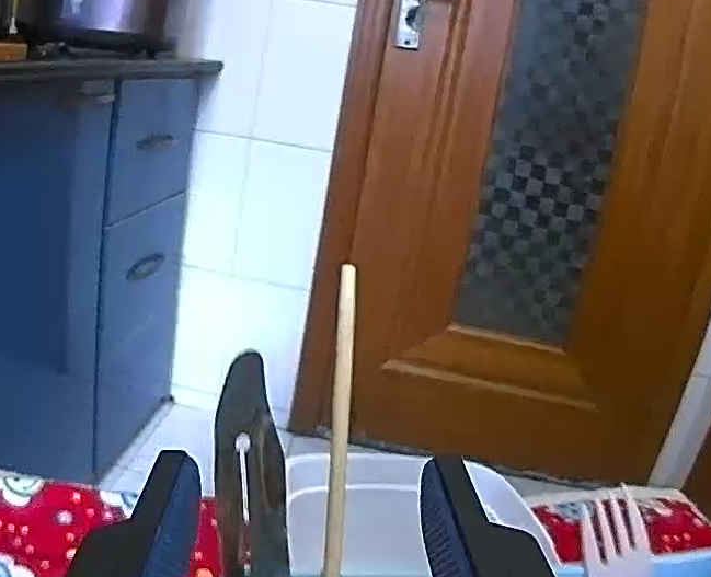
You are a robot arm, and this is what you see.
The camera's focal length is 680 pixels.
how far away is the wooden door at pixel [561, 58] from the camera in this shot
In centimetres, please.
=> 124.1
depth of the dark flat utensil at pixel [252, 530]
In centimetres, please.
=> 16.5
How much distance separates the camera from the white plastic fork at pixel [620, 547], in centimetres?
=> 20.5
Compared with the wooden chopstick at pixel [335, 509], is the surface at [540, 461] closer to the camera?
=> No
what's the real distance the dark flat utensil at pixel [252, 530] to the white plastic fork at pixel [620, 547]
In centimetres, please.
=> 12.6
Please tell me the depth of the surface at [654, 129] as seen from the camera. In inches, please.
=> 49.4
